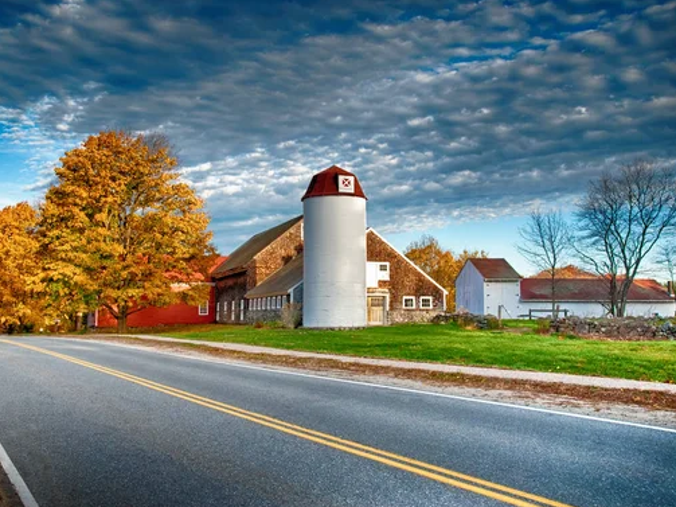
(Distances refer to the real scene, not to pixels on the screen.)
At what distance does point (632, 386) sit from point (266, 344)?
16592 millimetres

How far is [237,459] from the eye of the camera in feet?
24.8

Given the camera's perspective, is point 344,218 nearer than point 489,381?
No

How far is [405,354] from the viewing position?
21.7m

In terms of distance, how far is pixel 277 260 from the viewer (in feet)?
175

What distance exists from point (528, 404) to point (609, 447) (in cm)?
354

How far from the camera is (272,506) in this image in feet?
19.2

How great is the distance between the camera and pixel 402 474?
22.5 feet

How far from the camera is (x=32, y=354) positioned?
22626 millimetres

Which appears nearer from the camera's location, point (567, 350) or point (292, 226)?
point (567, 350)

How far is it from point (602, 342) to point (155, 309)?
43.6m

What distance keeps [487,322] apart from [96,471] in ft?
105

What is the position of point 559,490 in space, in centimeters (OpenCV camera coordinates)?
(207, 222, 630)

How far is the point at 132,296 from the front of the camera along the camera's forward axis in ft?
143

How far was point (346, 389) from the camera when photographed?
13543 millimetres

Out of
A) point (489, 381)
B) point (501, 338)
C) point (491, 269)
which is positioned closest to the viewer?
point (489, 381)

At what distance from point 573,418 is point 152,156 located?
38846 millimetres

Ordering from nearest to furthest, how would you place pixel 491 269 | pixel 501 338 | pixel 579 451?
pixel 579 451, pixel 501 338, pixel 491 269

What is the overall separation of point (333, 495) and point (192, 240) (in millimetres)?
40980

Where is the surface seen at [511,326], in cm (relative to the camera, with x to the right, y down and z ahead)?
(982, 412, 3798)

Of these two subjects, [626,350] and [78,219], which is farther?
[78,219]

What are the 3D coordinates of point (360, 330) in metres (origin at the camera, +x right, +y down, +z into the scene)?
(1.27, 4.31, 37.33)

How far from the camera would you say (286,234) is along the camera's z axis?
54.1 meters
